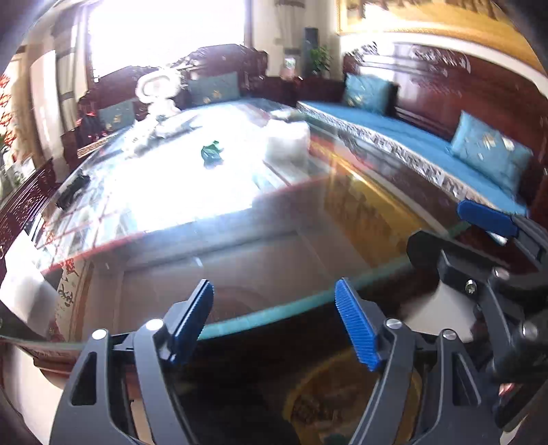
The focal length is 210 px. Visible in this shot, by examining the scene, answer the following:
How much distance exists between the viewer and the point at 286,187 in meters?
0.302

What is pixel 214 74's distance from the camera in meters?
1.693

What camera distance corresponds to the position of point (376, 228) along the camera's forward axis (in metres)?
0.232

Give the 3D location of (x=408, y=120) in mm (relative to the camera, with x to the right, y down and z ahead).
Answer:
(956, -778, 1141)

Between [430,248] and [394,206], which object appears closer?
[430,248]

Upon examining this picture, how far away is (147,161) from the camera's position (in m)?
0.423

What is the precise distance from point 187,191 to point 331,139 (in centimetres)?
36.9

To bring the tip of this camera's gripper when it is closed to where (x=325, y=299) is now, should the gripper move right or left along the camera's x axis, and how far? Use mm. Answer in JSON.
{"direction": "right", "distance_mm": 43}

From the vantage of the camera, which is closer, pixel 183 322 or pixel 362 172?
pixel 183 322

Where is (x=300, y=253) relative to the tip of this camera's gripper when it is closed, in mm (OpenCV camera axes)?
(25, -10, 76)

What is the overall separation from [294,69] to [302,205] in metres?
2.023

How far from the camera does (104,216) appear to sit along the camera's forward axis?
0.260 metres

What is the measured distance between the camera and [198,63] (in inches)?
61.60

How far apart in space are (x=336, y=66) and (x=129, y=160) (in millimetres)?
2142

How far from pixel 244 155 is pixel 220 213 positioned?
0.623ft

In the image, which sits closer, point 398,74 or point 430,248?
point 430,248

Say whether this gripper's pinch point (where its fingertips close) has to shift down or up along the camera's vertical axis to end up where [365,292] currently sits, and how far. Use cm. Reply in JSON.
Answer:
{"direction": "down", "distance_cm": 2.7}

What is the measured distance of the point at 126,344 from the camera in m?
0.063

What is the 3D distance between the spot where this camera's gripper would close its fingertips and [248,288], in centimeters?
5.5

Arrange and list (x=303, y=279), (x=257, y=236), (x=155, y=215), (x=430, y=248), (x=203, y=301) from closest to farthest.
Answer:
(x=430, y=248) → (x=203, y=301) → (x=303, y=279) → (x=257, y=236) → (x=155, y=215)

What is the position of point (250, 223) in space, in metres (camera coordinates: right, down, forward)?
(-0.029, -0.006, 0.241)

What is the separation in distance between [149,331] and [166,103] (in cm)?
122.7

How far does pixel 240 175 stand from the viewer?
0.333 metres

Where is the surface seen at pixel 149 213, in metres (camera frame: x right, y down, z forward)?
(-0.180, -0.021, 0.262)

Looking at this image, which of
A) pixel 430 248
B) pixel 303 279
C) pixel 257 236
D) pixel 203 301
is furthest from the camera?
pixel 257 236

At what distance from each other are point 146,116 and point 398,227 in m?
1.847

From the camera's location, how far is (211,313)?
0.157 m
